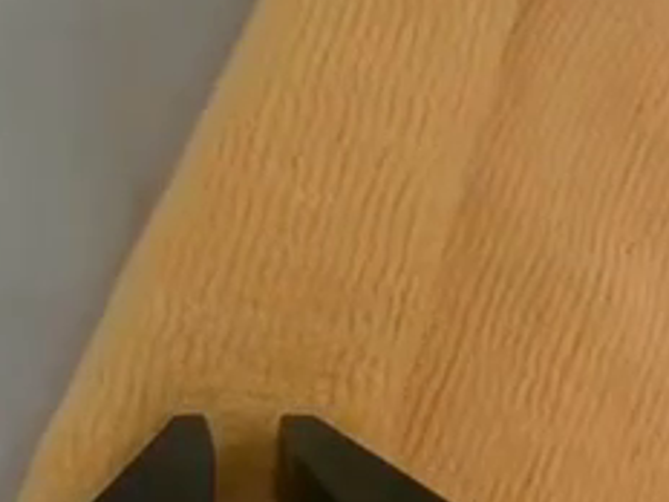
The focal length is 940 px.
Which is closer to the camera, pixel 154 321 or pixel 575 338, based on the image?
pixel 154 321

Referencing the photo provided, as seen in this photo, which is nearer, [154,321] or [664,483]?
[154,321]

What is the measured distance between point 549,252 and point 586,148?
0.019 metres

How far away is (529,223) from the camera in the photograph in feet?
0.473

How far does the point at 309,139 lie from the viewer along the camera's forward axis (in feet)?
0.415

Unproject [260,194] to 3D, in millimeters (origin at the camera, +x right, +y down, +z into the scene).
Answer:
(-10, -7, 122)

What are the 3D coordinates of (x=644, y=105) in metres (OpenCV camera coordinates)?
(0.047, -0.023, 0.159)

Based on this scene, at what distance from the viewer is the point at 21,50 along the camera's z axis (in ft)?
0.440

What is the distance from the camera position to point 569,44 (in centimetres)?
15.7

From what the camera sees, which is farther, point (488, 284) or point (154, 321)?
point (488, 284)

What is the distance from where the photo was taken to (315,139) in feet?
0.417

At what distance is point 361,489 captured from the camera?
3.32 inches

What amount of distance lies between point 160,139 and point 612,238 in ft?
0.226

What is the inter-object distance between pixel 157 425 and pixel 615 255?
7.6 centimetres

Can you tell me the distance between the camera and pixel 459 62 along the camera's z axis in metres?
0.141

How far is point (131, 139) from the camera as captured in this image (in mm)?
136

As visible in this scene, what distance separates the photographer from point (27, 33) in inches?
5.32

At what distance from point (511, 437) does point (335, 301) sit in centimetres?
3.2

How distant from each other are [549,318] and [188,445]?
0.215 ft

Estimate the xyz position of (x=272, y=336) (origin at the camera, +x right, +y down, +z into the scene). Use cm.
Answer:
(-0.8, 1.1, 11.8)
